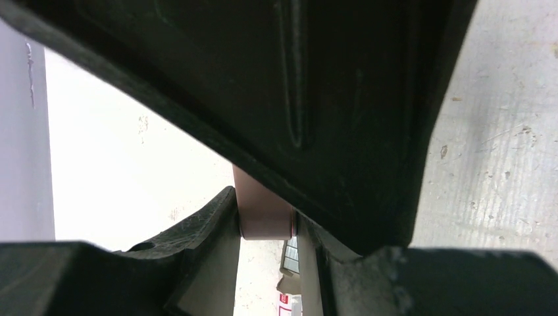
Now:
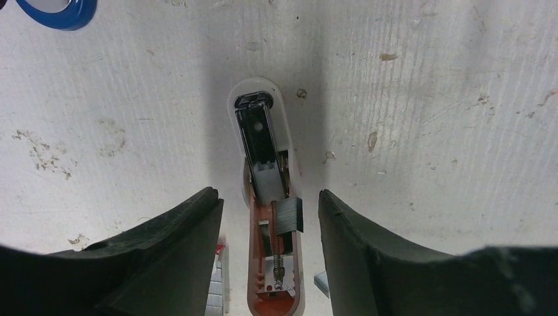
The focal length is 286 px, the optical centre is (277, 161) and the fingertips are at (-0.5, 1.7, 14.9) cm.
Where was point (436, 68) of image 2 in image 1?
[489, 107]
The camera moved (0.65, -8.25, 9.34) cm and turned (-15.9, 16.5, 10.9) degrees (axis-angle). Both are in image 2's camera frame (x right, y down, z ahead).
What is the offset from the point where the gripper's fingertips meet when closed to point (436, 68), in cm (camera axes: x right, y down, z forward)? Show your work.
In image 1: (489, 107)
Lens distortion: small
With the camera's turn undone = (489, 107) rotated by (15.9, -16.5, -10.9) degrees = (376, 2)
Disparity in y = 2 - 68 = -66 px
Pixels from centre = 2 - 161 = -159 px
Depth = (focal length * move down - pixels from centre * move ahead) / disparity = (286 * (-8.25) - (-159) * 9.34) / (-66) = (-2359.5 - (-1485.06)) / (-66) = -874.44 / (-66) = 13.2 cm
Right of the camera = (x - centre x) * depth / focal length = (436 - 277) * 13.2 / 286 = 7.3 cm
Down from the camera = (y - centre y) * depth / focal length = (68 - 161) * 13.2 / 286 = -4.3 cm
Offset = (right, down, depth) - fingertips = (7.3, -4.3, 13.2) - (-0.5, 1.7, 14.9) = (7.8, -6.0, -1.7) cm
Would closing now pinch that exact spot? no
